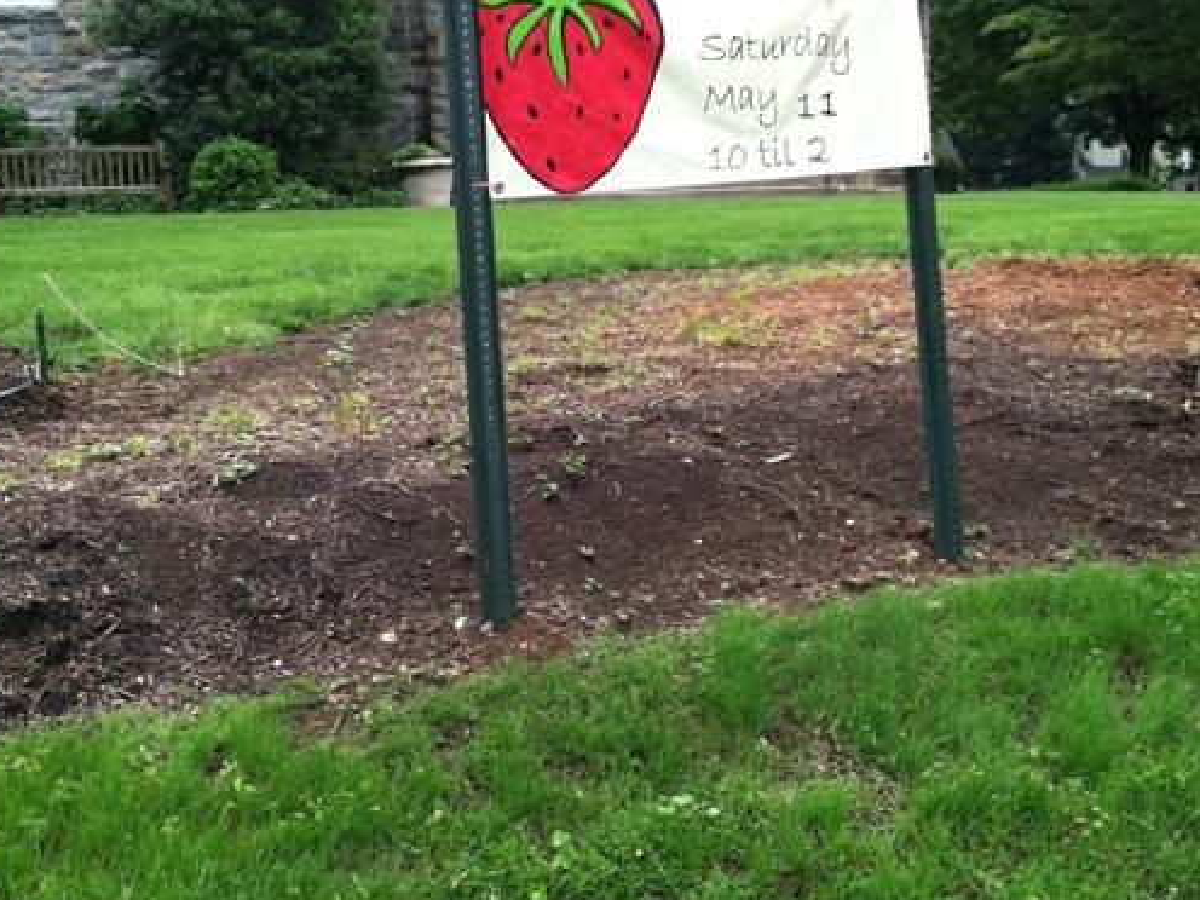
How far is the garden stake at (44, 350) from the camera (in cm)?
526.0
